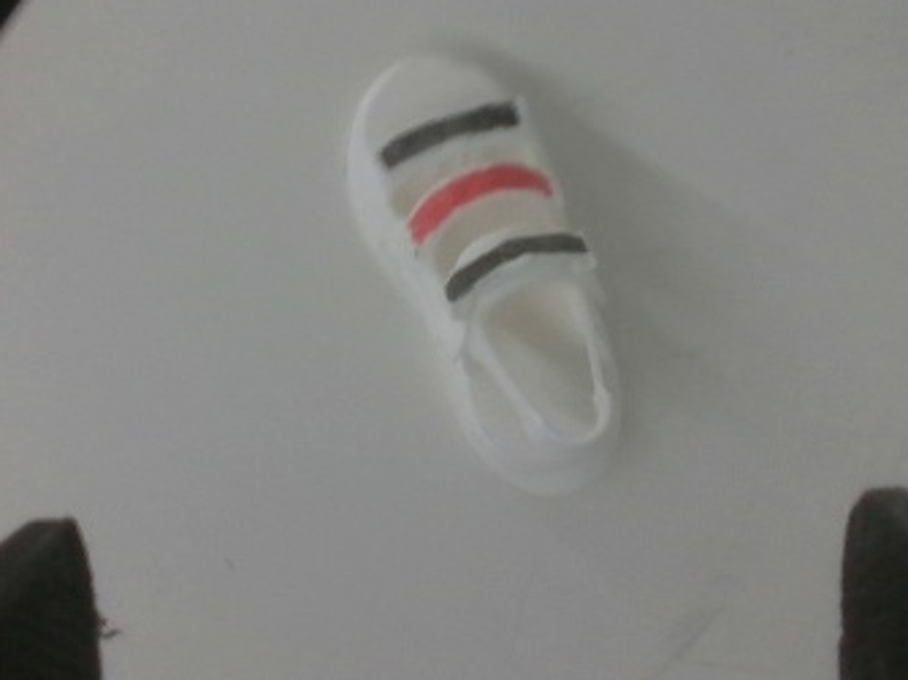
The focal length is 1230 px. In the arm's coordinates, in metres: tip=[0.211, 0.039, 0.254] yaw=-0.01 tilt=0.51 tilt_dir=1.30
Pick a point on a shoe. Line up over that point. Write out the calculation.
Shoe: pixel (483, 266)
Where the gripper would land: (349, 496)
Gap right in the picture ≈ 0.032 m
Gap up in the picture ≈ 0.059 m
Picture right, in the arm's axes = (cos(yaw), sin(yaw)) = (cos(-0.01), sin(-0.01)) = (1.000, -0.010)
Picture up, in the arm's axes = (-sin(yaw), cos(yaw)) = (0.010, 1.000)
Move = gap right × picture right + gap up × picture up = 0.032 × (1.000, -0.010) + 0.059 × (0.010, 1.000) = (0.033, 0.059) m
New position = tip + move = (0.211, 0.039) + (0.033, 0.059) = (0.244, 0.098) m
Length of the move = √(0.033² + 0.059²) = 0.068 m
Lined up to begin with (within 0.02 m)? 0.068 ≥ 0.02, so no
